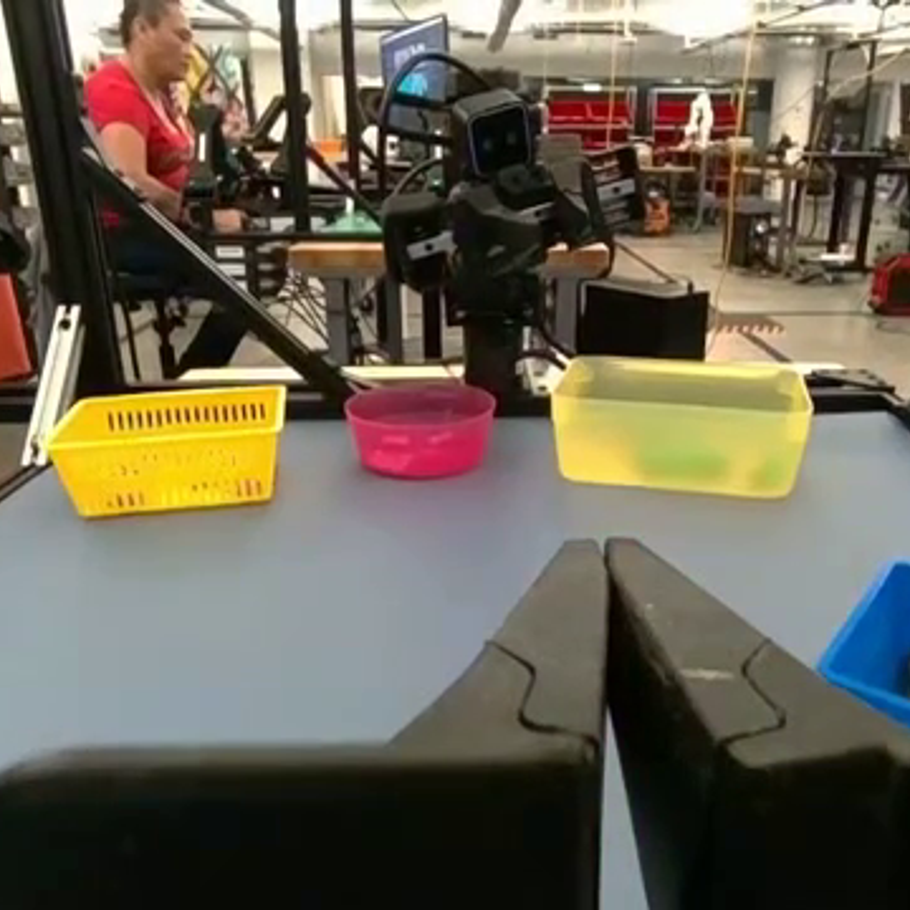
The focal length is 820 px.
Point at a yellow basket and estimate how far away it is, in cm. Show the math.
Location: (165, 451)
Endpoints: (54, 461), (276, 442)
Size in pixels = sqrt((276 - 54)^2 + (461 - 442)^2) = 223 px
True size ≈ 13.8 cm
Depth = focal length * true size / size in pixels = 820 * 13.8 / 223 = 50.7 cm
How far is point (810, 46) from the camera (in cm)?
454.0
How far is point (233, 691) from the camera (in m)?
0.375
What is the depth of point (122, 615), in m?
0.438
